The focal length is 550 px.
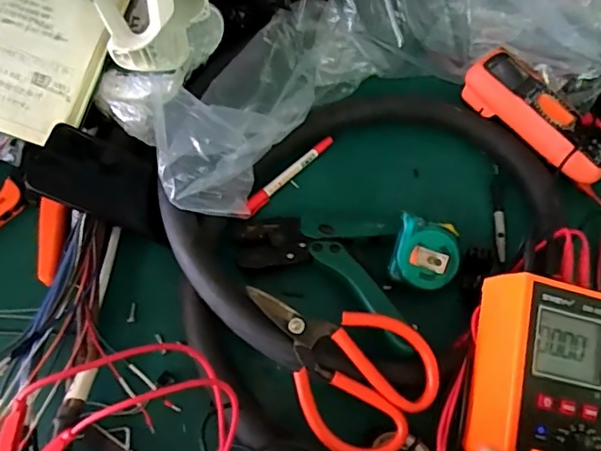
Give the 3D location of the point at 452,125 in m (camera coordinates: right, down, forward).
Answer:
(0.170, -0.111, 0.618)

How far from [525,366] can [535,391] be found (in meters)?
0.02

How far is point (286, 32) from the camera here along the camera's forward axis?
64.0cm

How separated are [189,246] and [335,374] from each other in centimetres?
17.1

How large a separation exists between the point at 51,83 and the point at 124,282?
212 mm

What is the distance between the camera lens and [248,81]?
62.1cm

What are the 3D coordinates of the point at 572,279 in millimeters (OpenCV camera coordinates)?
(235, 47, 477)

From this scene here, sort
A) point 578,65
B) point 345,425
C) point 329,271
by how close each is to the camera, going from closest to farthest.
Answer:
1. point 345,425
2. point 329,271
3. point 578,65

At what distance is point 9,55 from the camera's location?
0.56 m

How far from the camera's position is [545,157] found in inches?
22.03

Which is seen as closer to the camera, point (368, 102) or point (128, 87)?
point (128, 87)

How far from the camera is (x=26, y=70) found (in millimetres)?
553

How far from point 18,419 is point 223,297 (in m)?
0.20

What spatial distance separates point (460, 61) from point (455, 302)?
0.28m

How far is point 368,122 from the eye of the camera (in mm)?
624

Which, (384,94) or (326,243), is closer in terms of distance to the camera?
(326,243)

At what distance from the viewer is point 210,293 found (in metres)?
0.49

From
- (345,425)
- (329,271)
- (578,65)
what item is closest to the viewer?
(345,425)

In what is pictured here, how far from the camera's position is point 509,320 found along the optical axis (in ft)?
1.43

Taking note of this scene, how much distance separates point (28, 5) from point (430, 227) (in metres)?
0.46

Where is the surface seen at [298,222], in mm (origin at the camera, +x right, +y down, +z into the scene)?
(-2, -3, 567)

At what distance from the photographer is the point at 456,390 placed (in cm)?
46.2

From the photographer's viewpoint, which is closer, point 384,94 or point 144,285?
point 144,285
